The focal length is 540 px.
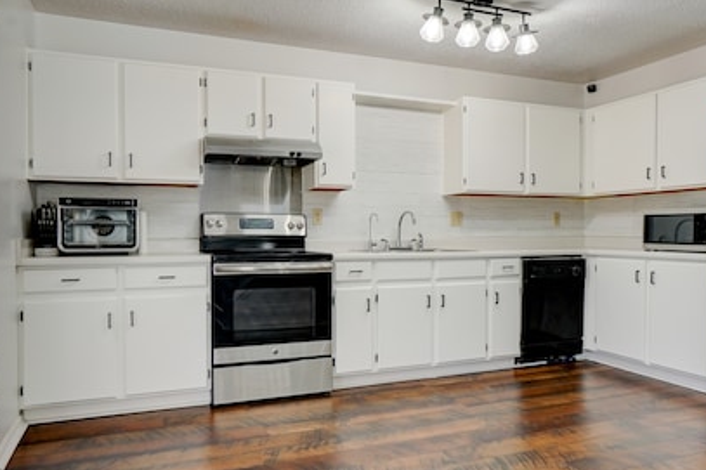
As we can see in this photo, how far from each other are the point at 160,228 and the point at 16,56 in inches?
53.7

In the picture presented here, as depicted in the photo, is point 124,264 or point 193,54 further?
point 193,54

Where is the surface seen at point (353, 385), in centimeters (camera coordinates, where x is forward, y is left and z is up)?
(378, 0, -106)

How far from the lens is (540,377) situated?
4.05 metres

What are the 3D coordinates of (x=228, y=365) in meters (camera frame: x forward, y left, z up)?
(3.34, 0.79, -0.82)

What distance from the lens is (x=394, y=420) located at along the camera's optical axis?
3108 millimetres

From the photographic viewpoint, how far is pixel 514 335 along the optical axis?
4252mm

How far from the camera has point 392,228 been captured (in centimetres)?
456

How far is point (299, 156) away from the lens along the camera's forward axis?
3.67 metres

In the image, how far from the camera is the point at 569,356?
4497mm

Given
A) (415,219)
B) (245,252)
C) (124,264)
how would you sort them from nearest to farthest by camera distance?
1. (124,264)
2. (245,252)
3. (415,219)

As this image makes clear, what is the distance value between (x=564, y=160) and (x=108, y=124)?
3689 mm

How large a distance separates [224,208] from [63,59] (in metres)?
1.39

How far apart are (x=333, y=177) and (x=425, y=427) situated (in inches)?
72.9

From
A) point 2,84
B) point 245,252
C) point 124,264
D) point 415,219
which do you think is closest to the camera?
point 2,84

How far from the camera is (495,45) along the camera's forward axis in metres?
3.35

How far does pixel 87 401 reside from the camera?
3080 mm

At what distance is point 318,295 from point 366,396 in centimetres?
75

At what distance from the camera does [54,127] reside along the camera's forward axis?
324cm

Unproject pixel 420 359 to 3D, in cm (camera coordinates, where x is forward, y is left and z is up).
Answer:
(392, -49, -91)

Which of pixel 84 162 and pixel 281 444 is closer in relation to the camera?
pixel 281 444

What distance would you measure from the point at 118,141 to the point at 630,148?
3875 mm

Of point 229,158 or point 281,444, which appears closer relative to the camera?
point 281,444
